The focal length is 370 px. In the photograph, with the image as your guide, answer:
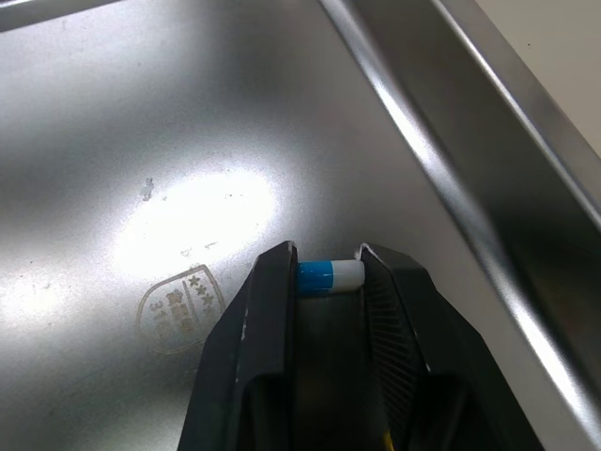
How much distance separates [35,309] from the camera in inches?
3.92

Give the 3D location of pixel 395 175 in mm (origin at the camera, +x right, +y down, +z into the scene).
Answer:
(31, -18, 120)

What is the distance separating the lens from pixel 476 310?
0.11 meters

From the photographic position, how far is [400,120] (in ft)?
0.41

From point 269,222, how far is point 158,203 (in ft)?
0.11

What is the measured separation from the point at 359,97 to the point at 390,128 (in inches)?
0.63

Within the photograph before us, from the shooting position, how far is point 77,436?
91 millimetres

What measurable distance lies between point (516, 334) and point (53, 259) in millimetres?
137

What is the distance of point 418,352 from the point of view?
6.1 centimetres

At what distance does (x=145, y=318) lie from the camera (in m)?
0.10

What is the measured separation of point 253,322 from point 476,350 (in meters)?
0.04

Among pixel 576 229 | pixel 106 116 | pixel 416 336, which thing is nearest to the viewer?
pixel 416 336

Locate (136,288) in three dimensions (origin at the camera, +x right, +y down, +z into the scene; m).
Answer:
(-0.046, 0.017, 0.103)

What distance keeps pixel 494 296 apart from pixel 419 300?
5.5 centimetres

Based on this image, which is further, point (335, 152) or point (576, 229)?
point (335, 152)

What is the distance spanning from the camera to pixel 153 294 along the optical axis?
0.10 meters

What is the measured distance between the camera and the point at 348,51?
0.14m

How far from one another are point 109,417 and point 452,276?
10.2cm

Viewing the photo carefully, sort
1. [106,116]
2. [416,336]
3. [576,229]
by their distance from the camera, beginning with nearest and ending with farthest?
[416,336], [576,229], [106,116]

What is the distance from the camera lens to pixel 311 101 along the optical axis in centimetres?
12.7

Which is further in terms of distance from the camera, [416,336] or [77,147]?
[77,147]

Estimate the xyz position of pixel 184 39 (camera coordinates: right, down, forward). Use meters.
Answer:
(-0.043, -0.069, 0.133)

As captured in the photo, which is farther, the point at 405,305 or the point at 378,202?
the point at 378,202
